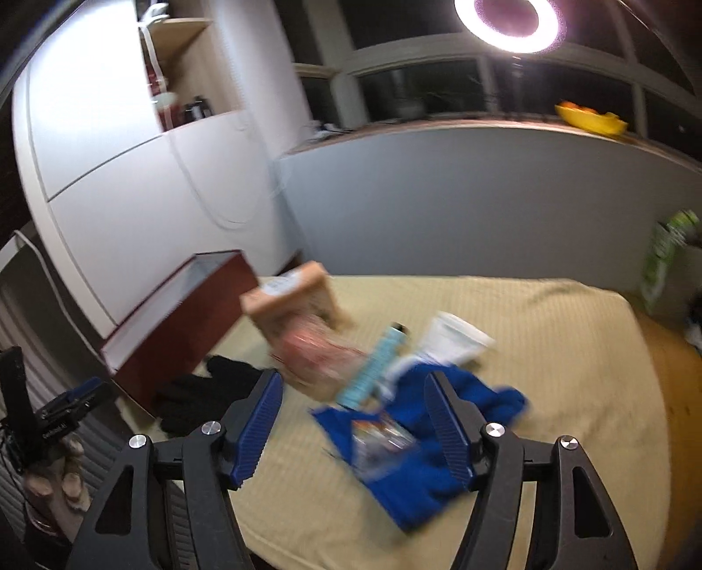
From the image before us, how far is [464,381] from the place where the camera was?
21.0cm

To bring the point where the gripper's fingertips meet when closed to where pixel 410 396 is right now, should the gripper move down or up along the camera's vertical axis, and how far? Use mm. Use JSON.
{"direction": "down", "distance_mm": 42}

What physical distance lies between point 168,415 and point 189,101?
0.88 metres

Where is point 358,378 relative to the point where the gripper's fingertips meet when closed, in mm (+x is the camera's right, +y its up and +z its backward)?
(5, -40, -144)

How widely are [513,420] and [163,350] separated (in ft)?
1.39

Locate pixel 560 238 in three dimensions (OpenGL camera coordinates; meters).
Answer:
(0.530, 0.166, -0.530)

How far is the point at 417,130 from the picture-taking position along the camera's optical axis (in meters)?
0.53

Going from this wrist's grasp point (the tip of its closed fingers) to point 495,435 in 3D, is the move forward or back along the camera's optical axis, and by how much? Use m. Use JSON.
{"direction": "back", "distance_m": 0.061}

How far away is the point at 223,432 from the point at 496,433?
8.5 cm

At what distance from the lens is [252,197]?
68.6 centimetres

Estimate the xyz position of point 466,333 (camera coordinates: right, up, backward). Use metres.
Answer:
(0.122, -0.031, -0.271)

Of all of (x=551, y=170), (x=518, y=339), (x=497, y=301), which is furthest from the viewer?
(x=551, y=170)

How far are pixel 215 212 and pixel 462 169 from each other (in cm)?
60.4

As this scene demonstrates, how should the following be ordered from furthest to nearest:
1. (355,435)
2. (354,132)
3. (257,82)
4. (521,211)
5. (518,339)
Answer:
(354,132), (257,82), (521,211), (518,339), (355,435)

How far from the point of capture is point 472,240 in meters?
0.65

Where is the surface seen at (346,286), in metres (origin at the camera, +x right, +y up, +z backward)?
(-0.010, 0.026, -0.432)

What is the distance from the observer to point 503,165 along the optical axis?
1.618 feet

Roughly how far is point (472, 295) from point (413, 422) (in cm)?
20.6

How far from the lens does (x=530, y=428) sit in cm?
18.5

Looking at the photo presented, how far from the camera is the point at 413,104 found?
945 mm

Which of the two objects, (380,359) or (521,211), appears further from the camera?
(521,211)

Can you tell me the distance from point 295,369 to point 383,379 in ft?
0.29

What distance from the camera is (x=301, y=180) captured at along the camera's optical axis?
73.7 centimetres

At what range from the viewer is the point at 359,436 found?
213 mm

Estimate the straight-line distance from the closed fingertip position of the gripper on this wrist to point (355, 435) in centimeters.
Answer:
12.0

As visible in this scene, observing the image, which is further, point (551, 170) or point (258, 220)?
point (258, 220)

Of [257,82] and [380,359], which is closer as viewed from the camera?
[380,359]
